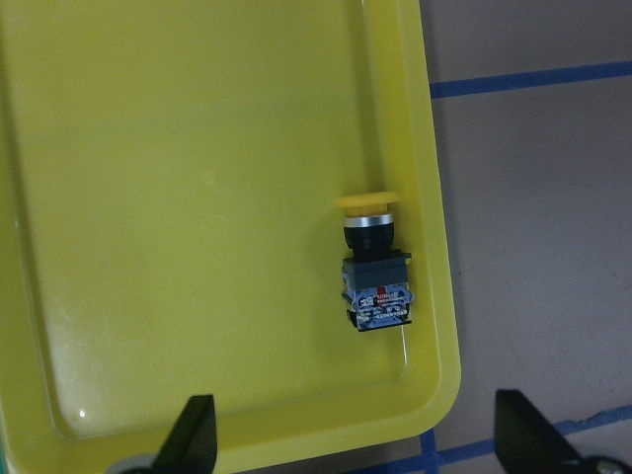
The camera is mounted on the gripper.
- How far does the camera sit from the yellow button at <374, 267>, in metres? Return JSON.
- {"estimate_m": 0.259}
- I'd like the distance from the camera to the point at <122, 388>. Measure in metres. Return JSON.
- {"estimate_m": 0.270}
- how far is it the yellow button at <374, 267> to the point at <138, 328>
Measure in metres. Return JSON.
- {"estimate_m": 0.142}
